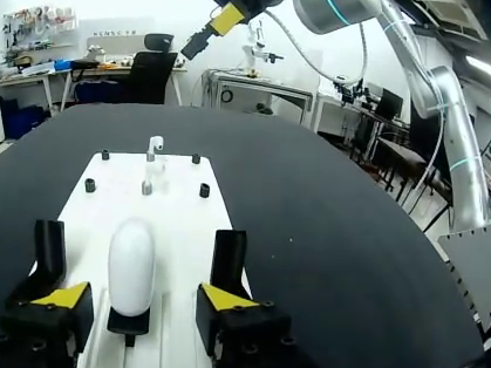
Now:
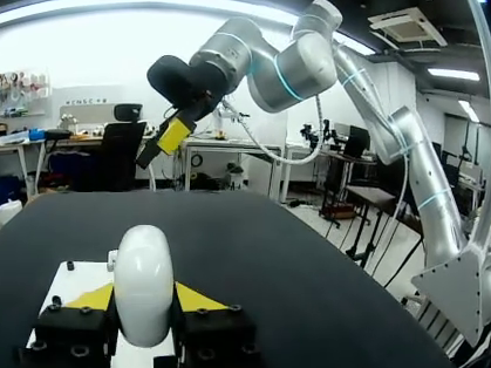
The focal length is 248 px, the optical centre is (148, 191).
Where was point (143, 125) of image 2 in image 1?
[174, 56]
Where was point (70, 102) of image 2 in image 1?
[98, 33]
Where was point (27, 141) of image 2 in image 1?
[52, 71]
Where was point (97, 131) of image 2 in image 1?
[126, 62]
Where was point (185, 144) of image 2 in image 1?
[216, 78]
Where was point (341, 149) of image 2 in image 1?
[372, 109]
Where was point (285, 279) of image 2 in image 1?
[329, 194]
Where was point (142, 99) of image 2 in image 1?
[173, 30]
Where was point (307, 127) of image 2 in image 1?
[341, 79]
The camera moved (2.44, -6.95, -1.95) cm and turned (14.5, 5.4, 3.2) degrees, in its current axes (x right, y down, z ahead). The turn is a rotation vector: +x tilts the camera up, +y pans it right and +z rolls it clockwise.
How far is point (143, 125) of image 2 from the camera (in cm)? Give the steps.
Match in image 1: (174, 56)
Lens distortion: too large to triangulate
Depth ≈ 213.6 cm
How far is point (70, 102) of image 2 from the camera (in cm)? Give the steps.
Match in image 1: (98, 33)
Lens distortion: too large to triangulate
Depth ≈ 291.0 cm
